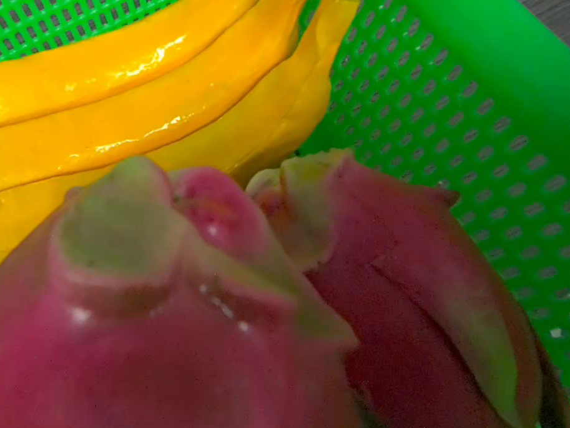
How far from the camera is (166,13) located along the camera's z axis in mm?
201

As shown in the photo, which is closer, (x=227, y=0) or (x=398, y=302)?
(x=398, y=302)

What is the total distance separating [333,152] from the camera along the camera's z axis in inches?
6.16

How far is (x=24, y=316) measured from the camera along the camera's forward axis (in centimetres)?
6.2

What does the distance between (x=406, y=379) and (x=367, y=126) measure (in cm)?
11.8

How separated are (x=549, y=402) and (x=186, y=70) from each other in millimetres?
176

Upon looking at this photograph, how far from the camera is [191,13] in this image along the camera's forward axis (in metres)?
0.20

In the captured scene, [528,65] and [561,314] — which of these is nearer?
[528,65]

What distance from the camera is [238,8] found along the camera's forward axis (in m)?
0.20

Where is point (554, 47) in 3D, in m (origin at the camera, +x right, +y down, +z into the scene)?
(0.077, -0.048, 0.152)

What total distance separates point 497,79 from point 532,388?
0.282 ft

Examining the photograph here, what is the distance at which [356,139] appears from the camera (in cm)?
22.4

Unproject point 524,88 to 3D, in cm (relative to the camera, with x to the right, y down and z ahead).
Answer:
(7.0, -3.8, 15.5)

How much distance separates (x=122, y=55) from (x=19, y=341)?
0.551 ft

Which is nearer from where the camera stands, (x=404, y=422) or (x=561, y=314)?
(x=404, y=422)

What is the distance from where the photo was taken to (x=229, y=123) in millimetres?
194

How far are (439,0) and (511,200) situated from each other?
0.07 metres

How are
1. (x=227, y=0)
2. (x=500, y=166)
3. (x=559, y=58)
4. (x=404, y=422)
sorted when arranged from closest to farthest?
(x=404, y=422) < (x=559, y=58) < (x=500, y=166) < (x=227, y=0)

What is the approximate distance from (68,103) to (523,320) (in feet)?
0.62

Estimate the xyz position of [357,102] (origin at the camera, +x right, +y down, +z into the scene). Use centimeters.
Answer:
(3.1, -5.0, 21.4)

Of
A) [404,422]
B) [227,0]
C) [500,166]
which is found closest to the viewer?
[404,422]

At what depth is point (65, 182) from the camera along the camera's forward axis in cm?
16.9

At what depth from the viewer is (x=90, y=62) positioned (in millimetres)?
188
